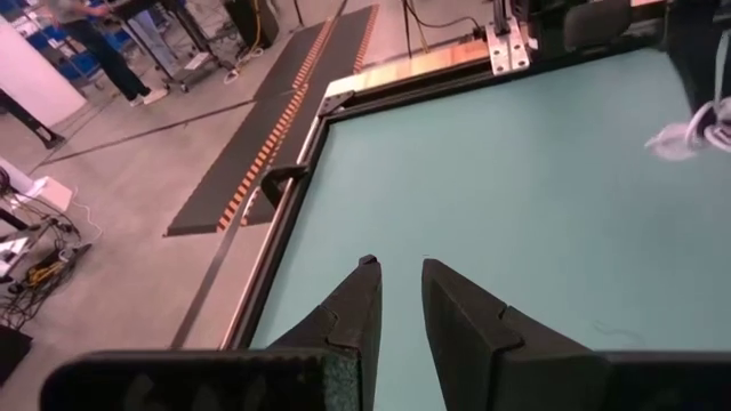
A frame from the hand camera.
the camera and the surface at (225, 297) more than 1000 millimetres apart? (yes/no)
yes
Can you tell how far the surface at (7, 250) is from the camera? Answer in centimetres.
About 245 centimetres.
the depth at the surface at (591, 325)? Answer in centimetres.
Maybe 33 centimetres.
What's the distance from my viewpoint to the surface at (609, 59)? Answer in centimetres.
I'd say 57 centimetres.
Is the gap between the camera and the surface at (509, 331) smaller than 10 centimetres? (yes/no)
yes
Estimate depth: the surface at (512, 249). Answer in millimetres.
Roughly 411 millimetres from the viewpoint.
